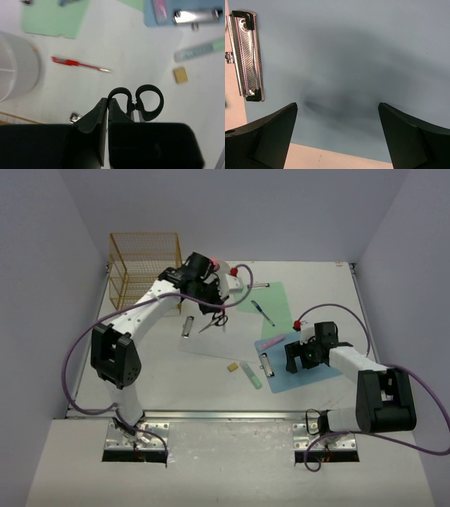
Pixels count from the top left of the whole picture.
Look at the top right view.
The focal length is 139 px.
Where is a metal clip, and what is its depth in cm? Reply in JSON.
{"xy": [246, 56], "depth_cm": 14.9}
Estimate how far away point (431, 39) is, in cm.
12.3
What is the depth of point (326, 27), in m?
0.132
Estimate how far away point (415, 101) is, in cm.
14.5
